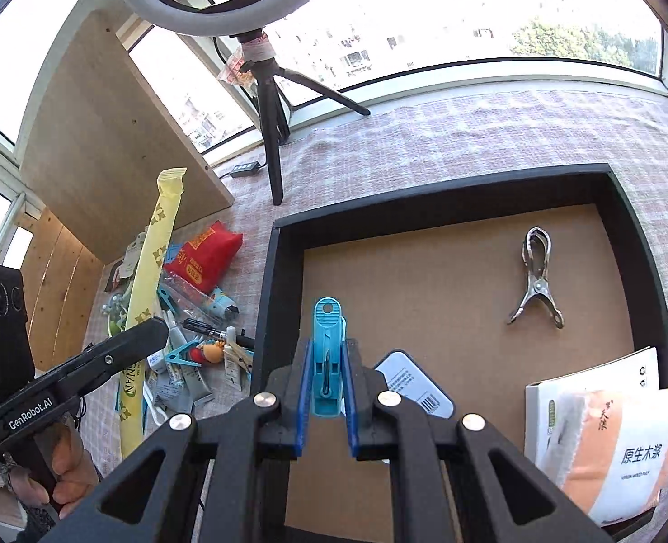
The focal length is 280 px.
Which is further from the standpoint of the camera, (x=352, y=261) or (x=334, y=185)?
(x=334, y=185)

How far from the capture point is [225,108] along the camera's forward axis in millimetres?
409

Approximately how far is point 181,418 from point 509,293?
0.772 ft

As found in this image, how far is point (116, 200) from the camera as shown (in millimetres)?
404

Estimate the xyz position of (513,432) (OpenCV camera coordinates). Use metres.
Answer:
(0.137, 0.121, 0.152)

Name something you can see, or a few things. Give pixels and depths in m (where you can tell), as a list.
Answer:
- tissue pack (615,442)
- sachet (144,283): 0.134 m
- blue-grey card (416,388): 0.177 m
- blue clothes peg (326,347): 0.119 m
- metal clip (536,279): 0.177 m

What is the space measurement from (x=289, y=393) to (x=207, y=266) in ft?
0.90

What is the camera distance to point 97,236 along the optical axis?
1.637 feet

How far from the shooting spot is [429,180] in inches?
10.99

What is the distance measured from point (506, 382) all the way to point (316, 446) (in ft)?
0.55

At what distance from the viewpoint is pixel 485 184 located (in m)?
0.20

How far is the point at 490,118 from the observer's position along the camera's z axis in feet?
0.92

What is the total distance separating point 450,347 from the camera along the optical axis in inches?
8.04

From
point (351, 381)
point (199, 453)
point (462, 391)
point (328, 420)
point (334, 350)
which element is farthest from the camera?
point (328, 420)

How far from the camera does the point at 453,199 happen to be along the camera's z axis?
220 mm

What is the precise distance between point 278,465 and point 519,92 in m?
0.55

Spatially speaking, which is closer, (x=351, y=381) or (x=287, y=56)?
(x=351, y=381)

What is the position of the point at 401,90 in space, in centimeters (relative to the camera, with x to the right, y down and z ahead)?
(10.4, -27.4, 34.8)
